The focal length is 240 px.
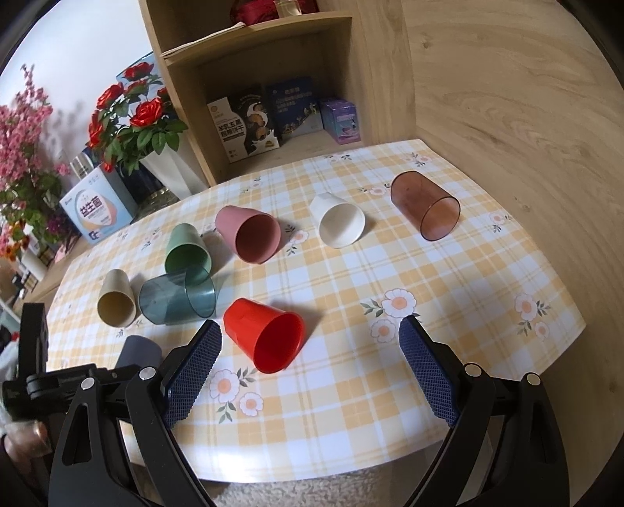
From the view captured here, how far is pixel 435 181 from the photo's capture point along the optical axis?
1.298 ft

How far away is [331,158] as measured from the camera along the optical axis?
531 millimetres

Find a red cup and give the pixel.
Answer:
(269, 333)

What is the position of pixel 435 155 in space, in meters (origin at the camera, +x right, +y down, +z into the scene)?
(0.296, -0.242, 0.467)

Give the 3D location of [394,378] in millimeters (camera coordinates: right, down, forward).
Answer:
(82, 113, 198)

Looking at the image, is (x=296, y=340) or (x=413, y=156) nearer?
(x=296, y=340)

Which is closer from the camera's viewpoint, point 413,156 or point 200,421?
point 200,421

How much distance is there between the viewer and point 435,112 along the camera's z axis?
412 millimetres

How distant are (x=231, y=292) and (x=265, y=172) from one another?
34.9 centimetres

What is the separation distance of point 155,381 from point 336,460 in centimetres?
18.1

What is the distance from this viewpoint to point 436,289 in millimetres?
252

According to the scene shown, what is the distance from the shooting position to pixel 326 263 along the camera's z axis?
31.4 cm

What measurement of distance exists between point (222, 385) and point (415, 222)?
309 millimetres

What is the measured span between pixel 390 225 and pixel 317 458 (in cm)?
30.9

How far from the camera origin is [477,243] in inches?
11.02

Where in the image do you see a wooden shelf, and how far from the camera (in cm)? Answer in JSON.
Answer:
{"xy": [254, 78], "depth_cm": 63.5}

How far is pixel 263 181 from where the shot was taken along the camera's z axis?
1.707ft

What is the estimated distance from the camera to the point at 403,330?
10.6 cm

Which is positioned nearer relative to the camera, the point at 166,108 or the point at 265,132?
the point at 166,108
